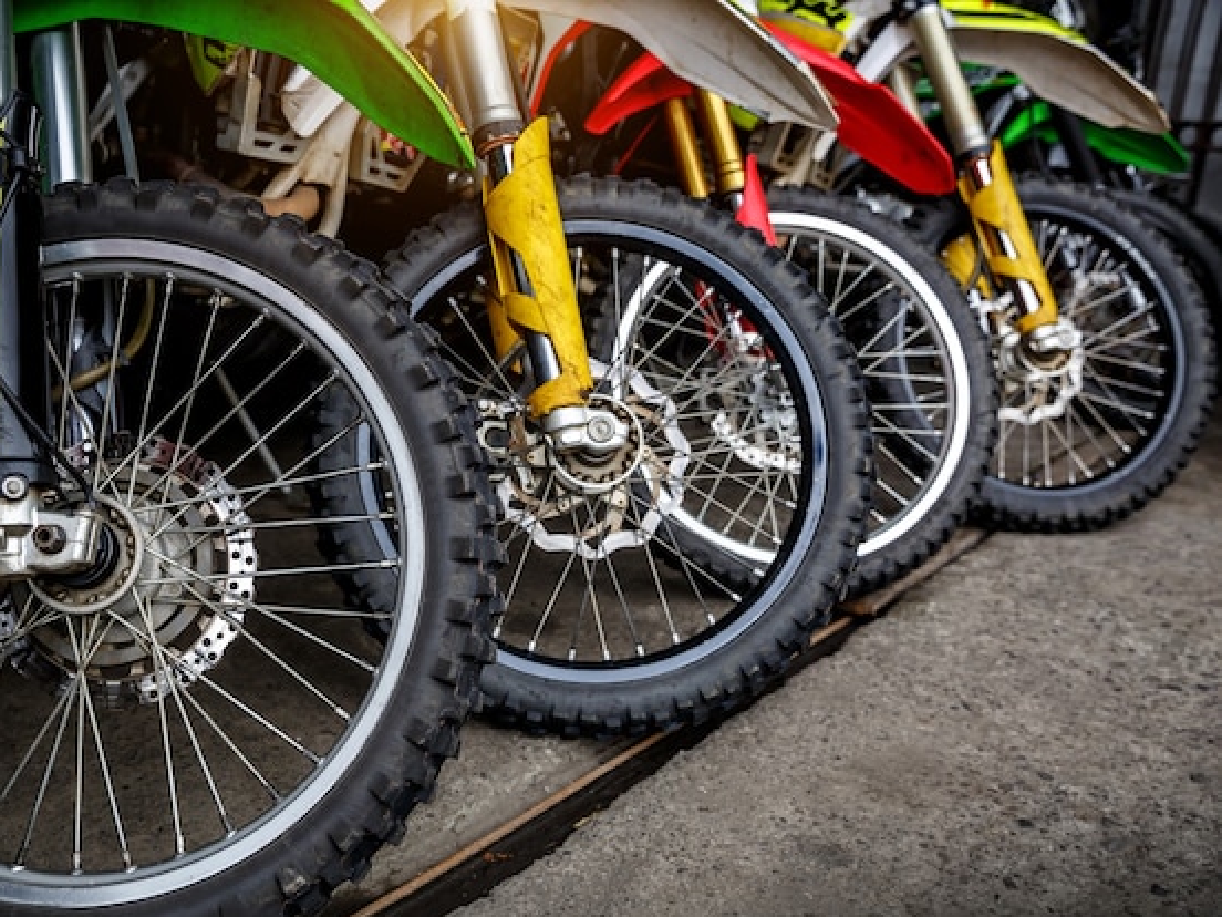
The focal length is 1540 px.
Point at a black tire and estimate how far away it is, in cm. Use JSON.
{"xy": [658, 488], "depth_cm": 203.7}
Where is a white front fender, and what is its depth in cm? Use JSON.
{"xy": [1065, 76], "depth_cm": 252.2}
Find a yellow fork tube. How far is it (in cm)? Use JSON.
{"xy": [541, 266], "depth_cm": 173.9}
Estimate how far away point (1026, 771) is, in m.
1.752
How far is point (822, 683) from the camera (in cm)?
196.1
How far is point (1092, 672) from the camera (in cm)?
198.1
